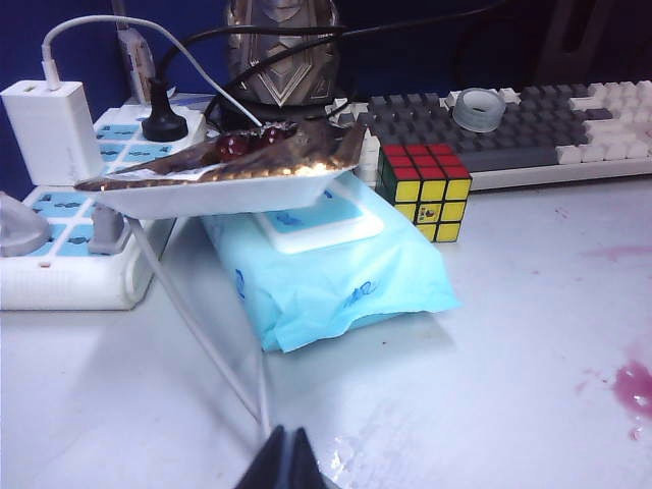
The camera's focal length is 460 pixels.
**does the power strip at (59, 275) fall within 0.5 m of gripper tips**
yes

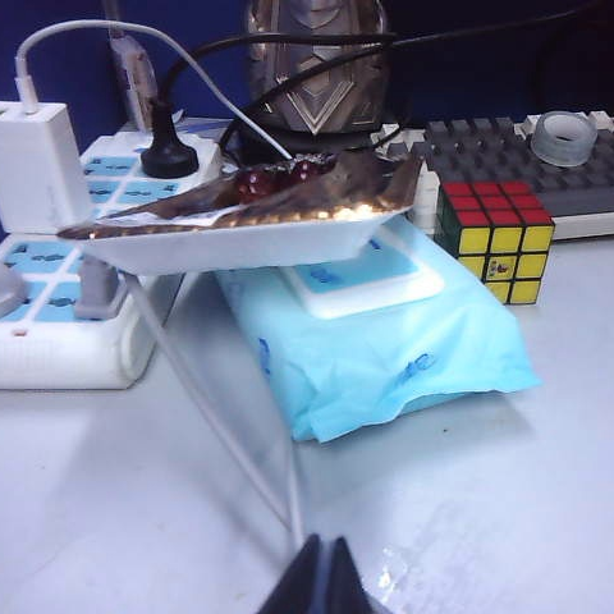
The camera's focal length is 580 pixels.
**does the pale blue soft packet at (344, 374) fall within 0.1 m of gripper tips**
no

